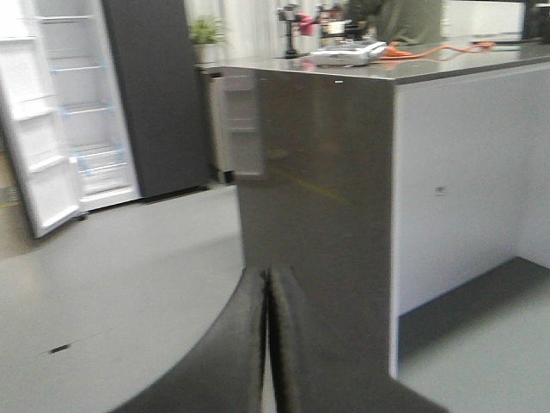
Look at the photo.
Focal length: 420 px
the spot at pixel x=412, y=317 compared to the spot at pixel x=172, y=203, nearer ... spot at pixel x=412, y=317
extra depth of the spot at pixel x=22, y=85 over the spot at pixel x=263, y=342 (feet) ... 6.8
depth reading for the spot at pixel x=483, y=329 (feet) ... 4.7
